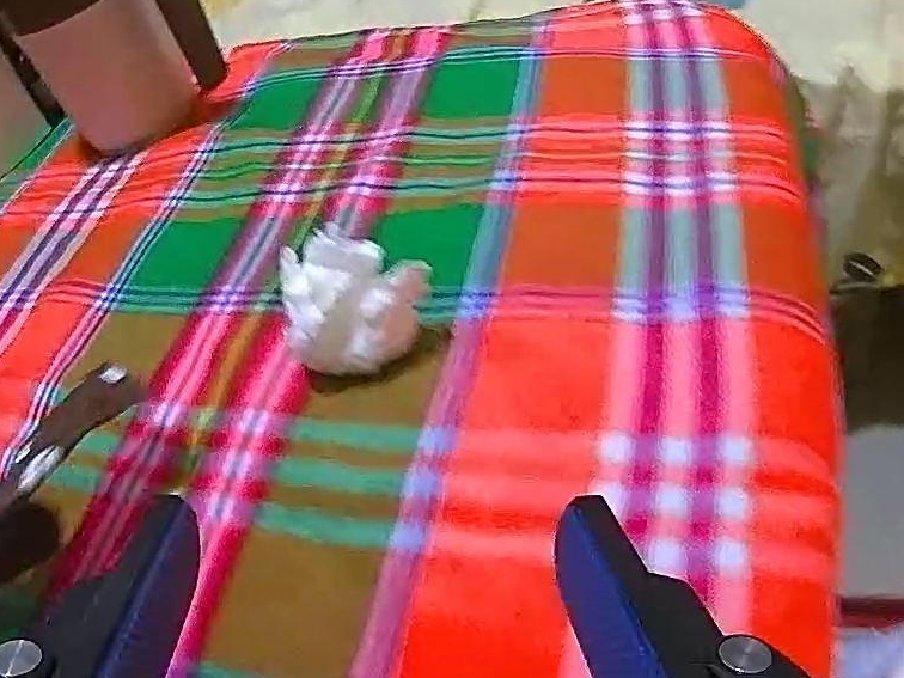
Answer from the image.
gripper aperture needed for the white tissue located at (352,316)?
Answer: approximately 0.043 meters
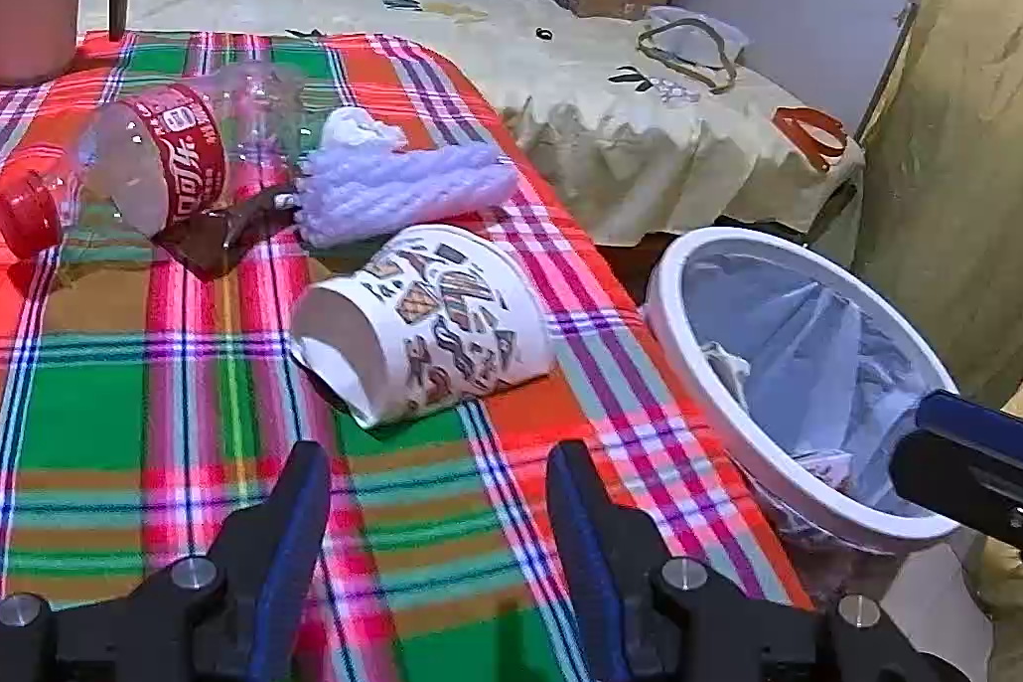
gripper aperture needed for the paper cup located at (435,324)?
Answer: approximately 0.060 meters
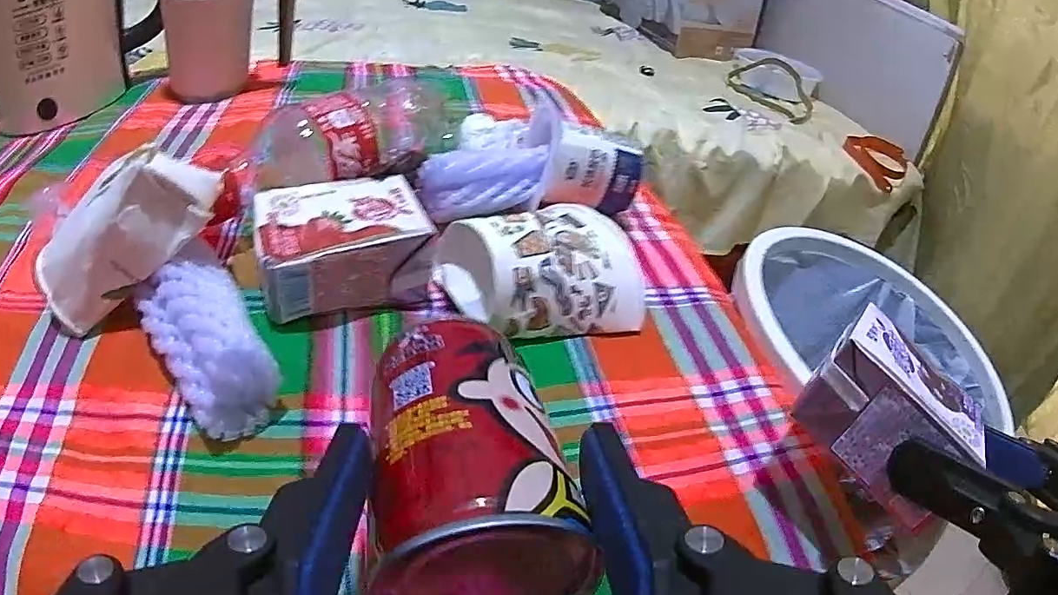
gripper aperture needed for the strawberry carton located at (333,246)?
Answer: approximately 0.070 meters
